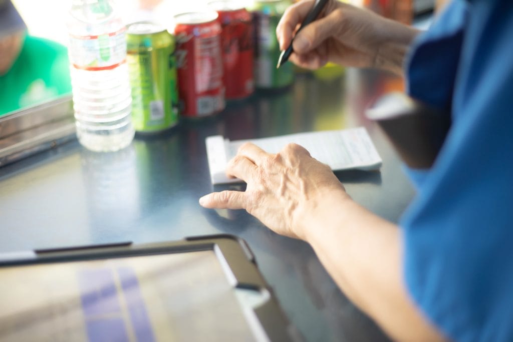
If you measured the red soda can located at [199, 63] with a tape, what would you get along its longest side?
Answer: Approximately 4.5in.
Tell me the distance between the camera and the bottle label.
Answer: That's 37.2in.
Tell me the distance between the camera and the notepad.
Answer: That's 38.5in.
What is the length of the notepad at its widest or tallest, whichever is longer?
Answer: Maybe 7.1in.
